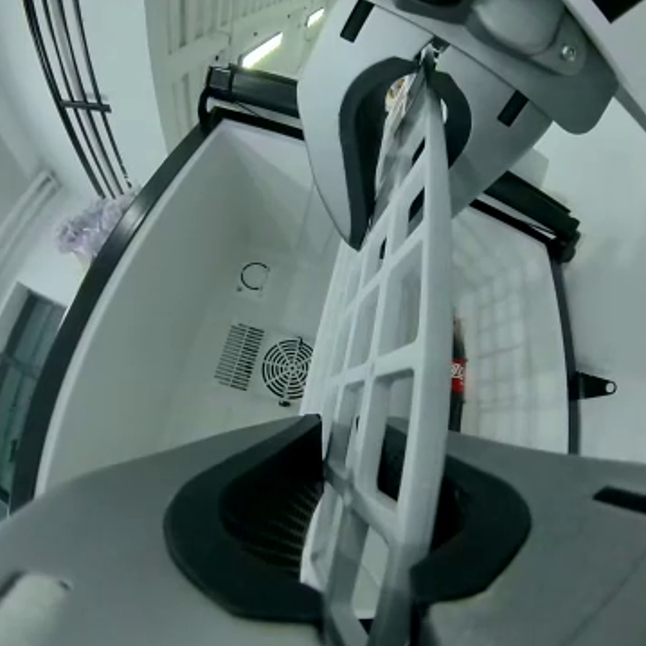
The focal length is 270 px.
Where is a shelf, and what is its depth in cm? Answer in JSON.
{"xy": [391, 355], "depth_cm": 7.7}
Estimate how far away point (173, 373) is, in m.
0.299
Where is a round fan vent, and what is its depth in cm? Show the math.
Pixel: (279, 366)
Endpoints: (287, 339), (287, 398)
Apparent size = 398 - 339 = 59 px
Actual size ≈ 8.2 cm
Distance = focal length × actual size / apparent size = 270 × 8.2 / 59 = 37.5 cm
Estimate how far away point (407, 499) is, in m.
0.046
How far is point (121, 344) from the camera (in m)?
0.175
